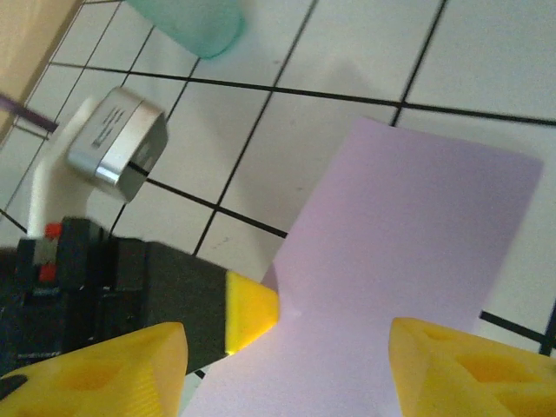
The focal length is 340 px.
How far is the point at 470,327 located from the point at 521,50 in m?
0.149

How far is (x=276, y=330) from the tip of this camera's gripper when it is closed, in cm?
11.1

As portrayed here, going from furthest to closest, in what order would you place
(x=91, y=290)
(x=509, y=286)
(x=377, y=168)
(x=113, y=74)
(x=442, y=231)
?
(x=113, y=74) → (x=377, y=168) → (x=442, y=231) → (x=509, y=286) → (x=91, y=290)

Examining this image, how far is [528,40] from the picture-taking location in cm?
18.3

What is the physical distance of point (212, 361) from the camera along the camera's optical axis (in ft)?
0.447

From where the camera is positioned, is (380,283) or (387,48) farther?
(387,48)

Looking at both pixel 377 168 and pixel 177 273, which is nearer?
pixel 177 273

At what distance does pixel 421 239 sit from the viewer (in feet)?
0.582

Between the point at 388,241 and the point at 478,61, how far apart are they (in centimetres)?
11.5

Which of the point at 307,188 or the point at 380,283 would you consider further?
the point at 307,188

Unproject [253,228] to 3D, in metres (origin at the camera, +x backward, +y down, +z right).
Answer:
(-0.229, 0.011, -0.016)

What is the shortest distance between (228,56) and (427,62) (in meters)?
0.169

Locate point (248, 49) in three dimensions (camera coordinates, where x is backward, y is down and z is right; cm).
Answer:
(-28.9, -13.8, -2.5)

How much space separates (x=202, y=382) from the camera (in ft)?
0.690

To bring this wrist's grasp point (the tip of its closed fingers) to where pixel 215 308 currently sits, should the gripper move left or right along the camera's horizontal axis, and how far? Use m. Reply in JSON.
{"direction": "left", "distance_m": 0.027}

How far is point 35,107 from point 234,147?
14.33 inches

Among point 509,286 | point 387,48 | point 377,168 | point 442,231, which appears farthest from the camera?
point 387,48

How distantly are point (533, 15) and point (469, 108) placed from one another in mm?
61

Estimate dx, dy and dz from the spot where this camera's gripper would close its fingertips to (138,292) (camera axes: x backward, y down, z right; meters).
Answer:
(-0.045, -0.002, -0.058)

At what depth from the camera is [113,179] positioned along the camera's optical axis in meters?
0.143

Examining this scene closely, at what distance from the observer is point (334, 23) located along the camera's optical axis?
0.253 m

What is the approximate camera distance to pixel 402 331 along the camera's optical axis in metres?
0.083

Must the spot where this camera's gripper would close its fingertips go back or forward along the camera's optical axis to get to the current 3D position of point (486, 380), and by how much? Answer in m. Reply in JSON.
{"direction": "back", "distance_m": 0.023}

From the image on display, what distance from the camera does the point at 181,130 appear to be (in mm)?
296

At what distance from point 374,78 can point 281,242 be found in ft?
0.400

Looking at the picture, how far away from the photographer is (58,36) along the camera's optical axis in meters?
0.496

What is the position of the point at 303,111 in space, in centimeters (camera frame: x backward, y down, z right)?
(-24.0, -7.1, 1.8)
